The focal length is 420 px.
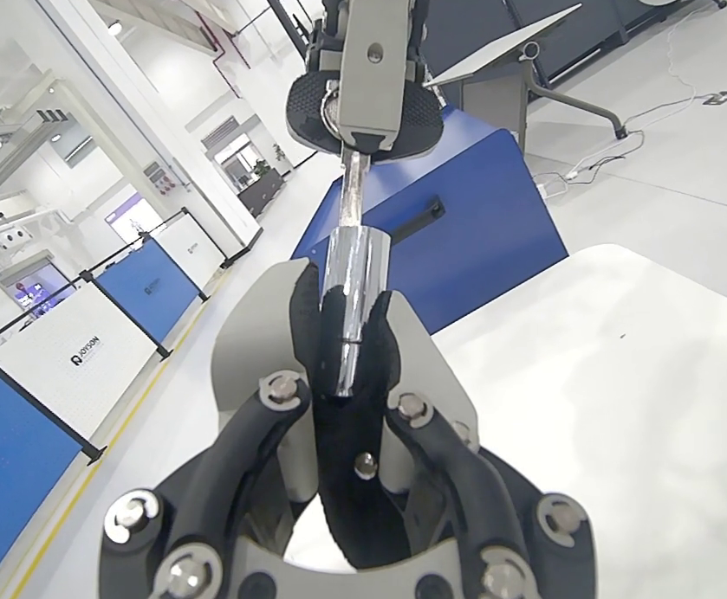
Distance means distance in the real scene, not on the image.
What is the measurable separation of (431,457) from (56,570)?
2.93 meters

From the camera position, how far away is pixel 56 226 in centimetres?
550.7

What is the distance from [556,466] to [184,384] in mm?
3350

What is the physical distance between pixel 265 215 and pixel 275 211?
39.7 centimetres

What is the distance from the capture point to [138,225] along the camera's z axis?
5.80 m

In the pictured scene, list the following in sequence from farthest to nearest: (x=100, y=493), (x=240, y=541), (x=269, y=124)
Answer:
1. (x=269, y=124)
2. (x=100, y=493)
3. (x=240, y=541)

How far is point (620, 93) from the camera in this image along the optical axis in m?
2.84

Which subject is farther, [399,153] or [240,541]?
[399,153]

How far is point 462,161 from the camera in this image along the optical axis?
62.3 centimetres

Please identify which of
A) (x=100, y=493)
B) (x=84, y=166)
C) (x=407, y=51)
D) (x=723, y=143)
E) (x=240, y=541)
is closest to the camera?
(x=240, y=541)

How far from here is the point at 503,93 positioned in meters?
2.37

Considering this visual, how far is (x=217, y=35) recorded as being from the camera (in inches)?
262.22

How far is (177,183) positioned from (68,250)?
5.768 ft

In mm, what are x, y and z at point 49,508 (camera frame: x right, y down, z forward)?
(-2167, 1447, 2677)

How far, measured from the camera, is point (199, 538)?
0.208 feet

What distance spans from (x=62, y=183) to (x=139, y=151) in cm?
145.7

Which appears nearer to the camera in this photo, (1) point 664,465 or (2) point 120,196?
(1) point 664,465

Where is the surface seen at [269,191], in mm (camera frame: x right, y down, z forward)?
(-1756, -2022, 7728)

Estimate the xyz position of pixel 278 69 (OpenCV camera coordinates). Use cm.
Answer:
(-142.5, -386.7, 686.1)

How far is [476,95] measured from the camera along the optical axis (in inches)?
107.39

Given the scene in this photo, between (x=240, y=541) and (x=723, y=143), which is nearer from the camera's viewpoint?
(x=240, y=541)

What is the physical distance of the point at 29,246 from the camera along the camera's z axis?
204.95 inches

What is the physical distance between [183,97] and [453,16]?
4.92 m
